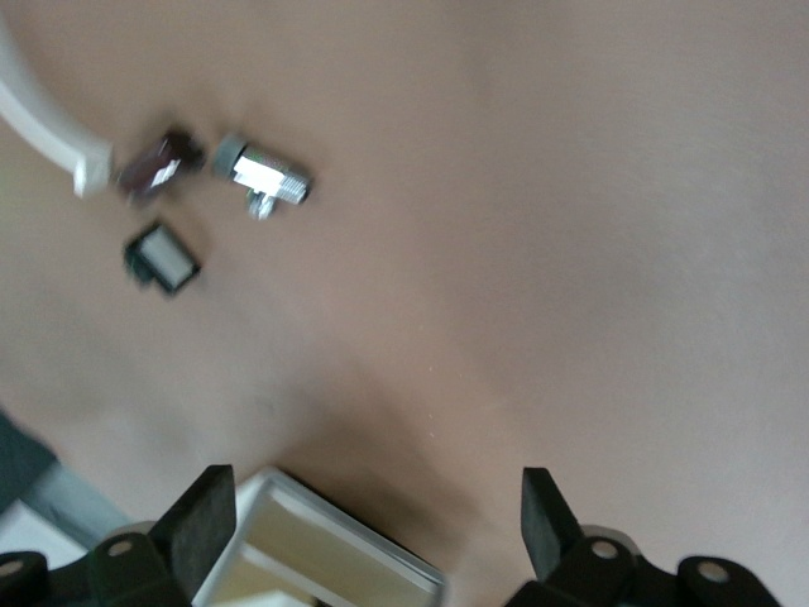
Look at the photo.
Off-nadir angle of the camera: 42 degrees
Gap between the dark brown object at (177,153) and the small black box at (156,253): 1.6 inches
